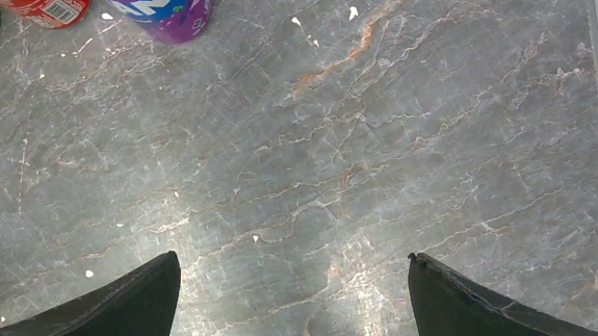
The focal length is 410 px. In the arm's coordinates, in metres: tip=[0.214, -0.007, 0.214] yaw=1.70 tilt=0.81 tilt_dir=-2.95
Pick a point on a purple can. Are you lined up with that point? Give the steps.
Purple can: at (152, 1)
Going straight down, the gripper lands at: (308, 221)
Gap right in the image ≈ -0.098 m
Gap up in the image ≈ 0.147 m
Image right, in the arm's axes = (cos(yaw), sin(yaw)) = (cos(1.70), sin(1.70)) = (-0.129, 0.992)
Image up, in the arm's axes = (-sin(yaw), cos(yaw)) = (-0.992, -0.129)
Move = gap right × image right + gap up × image up = -0.098 × (-0.129, 0.992) + 0.147 × (-0.992, -0.129) = (-0.133, -0.116) m
Target = tip + move = (0.214, -0.007) + (-0.133, -0.116) = (0.081, -0.123) m
Distance to move = √((-0.133)² + (-0.116)²) = 0.176 m
Lined up (within 0.02 m)? 0.176 ≥ 0.02, so no
